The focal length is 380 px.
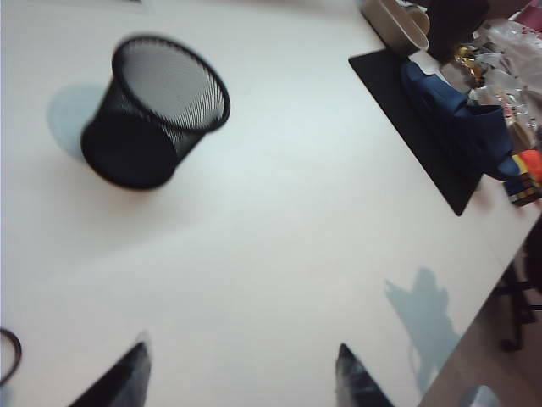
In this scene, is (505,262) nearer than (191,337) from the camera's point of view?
No

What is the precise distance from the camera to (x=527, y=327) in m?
2.442

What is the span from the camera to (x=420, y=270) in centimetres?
55.7

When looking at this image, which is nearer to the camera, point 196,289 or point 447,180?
point 196,289

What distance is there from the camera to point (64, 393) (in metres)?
0.239

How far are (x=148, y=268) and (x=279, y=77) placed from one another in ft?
1.170

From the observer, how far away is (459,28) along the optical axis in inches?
40.21

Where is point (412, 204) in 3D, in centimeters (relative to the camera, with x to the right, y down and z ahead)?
(21.7, 0.0, 62.6)

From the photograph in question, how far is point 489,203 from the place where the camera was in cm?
84.4

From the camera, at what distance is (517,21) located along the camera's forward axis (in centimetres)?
161.7

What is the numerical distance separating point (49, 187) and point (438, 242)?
1.810 ft

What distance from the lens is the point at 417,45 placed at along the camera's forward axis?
862 millimetres

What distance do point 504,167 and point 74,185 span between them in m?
0.768

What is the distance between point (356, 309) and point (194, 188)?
0.227 metres

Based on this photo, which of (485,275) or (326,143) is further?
(485,275)

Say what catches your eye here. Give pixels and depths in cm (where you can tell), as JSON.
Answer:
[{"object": "table", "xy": [279, 230], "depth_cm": 41.8}, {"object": "black basket", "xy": [157, 109]}]

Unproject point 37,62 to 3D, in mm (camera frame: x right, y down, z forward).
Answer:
(-209, -124, 335)

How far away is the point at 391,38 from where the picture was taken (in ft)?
2.848
